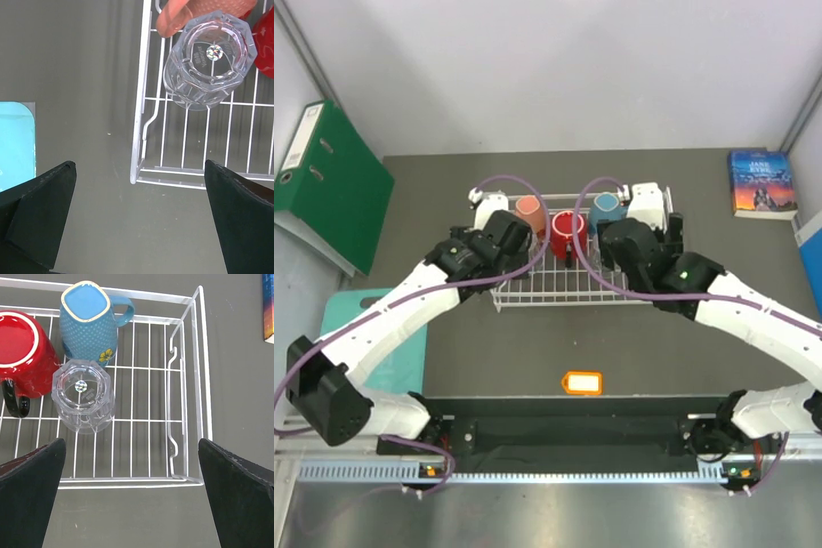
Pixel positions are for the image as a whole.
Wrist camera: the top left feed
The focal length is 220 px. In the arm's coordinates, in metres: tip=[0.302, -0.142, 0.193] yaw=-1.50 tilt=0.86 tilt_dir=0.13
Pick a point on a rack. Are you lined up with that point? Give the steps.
Rack: at (137, 143)
Going straight down, the gripper lands at: (149, 149)
Offset right in the image ≈ -0.004 m
Offset up in the image ≈ 0.013 m
Image right, in the arm's axes = (cos(yaw), sin(yaw)) = (cos(-1.50), sin(-1.50)) = (0.071, -0.997)
Image up, in the arm's axes = (-sin(yaw), cos(yaw)) = (0.997, 0.071)
Move = offset right × image right + offset up × image up = -0.004 × (0.071, -0.997) + 0.013 × (0.997, 0.071) = (0.013, 0.005) m
Target = tip + move = (0.302, -0.142) + (0.013, 0.005) = (0.315, -0.137) m
Length of the move = √(0.013² + 0.005²) = 0.014 m
Lined up (within 0.02 m)? 0.014 < 0.02, so yes
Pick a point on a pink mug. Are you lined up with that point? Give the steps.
Pink mug: at (171, 17)
Going straight down, the gripper lands at: (149, 149)
Offset right in the image ≈ 0.026 m
Offset up in the image ≈ 0.130 m
Image right, in the arm's axes = (cos(yaw), sin(yaw)) = (cos(-1.50), sin(-1.50)) = (0.071, -0.997)
Image up, in the arm's axes = (-sin(yaw), cos(yaw)) = (0.997, 0.071)
Move = offset right × image right + offset up × image up = 0.026 × (0.071, -0.997) + 0.130 × (0.997, 0.071) = (0.131, -0.017) m
Target = tip + move = (0.302, -0.142) + (0.131, -0.017) = (0.433, -0.159) m
Length of the move = √(0.131² + (-0.017)²) = 0.132 m
Lined up (within 0.02 m)? 0.132 ≥ 0.02, so no
